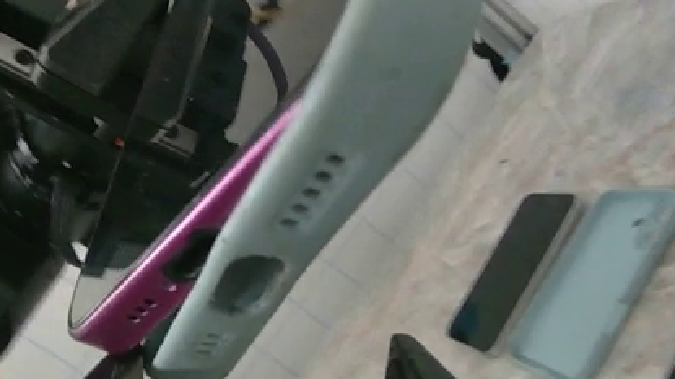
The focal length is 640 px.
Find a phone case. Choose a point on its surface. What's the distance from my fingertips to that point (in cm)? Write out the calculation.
Where the fingertips would meet: at (267, 370), depth ≈ 9.5 cm
Phone case: at (566, 332), depth ≈ 42.6 cm
Forward = object depth - fingertip depth = 42.6 - 9.5 = 33.1 cm
Right of the fingertips ≈ 20.9 cm
Down from the fingertips ≈ 9.7 cm
Total distance = √(forward² + right² + down²) = √(33.1² + 20.9² + 9.7²) = 40.3 cm
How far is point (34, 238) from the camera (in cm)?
27.0
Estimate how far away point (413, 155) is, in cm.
82.6
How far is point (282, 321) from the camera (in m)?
0.787
